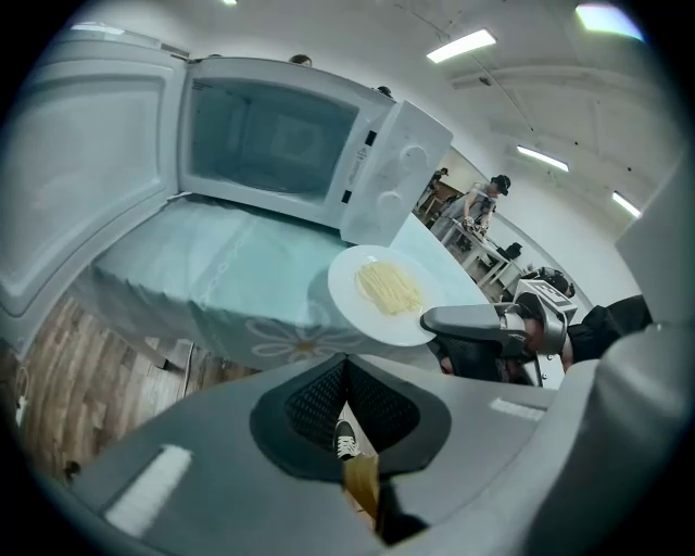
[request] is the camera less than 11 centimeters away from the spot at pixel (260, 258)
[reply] no
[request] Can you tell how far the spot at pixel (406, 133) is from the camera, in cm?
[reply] The spot at pixel (406, 133) appears at a camera distance of 18.0 centimeters.
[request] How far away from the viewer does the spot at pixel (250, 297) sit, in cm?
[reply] The camera sees the spot at pixel (250, 297) at a depth of 17.6 centimeters.
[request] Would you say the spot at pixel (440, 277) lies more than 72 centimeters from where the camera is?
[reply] no
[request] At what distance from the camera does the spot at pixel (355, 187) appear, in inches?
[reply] The spot at pixel (355, 187) is at a depth of 10.0 inches.
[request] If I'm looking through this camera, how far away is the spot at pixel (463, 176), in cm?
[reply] The spot at pixel (463, 176) lies at roughly 392.7 centimeters from the camera.
